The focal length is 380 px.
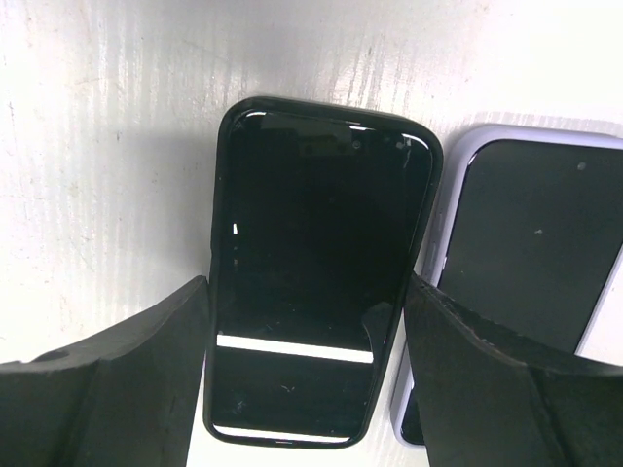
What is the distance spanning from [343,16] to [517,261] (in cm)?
10.8

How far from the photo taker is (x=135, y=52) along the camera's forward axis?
0.392ft

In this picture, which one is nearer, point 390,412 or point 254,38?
point 254,38

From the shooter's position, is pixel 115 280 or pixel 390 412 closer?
pixel 115 280

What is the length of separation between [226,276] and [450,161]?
9.2 centimetres

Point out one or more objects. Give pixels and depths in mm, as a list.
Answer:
- lilac phone [526, 243]: 143 mm
- black phone [317, 264]: 142 mm

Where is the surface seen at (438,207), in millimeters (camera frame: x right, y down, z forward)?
(47, -12, 143)

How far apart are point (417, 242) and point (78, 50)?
13.0 cm

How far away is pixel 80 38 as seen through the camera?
11.7cm

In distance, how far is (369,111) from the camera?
12.9cm

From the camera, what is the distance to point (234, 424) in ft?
0.56

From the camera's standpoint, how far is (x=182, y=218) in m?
0.14

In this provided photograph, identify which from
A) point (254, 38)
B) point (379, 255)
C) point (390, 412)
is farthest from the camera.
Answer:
point (390, 412)

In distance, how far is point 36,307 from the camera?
152 millimetres

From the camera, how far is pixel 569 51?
0.13 m

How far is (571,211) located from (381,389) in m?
0.11

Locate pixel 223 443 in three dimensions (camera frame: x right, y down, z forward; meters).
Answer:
(-0.044, 0.101, 0.187)

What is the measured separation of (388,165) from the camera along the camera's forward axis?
130mm
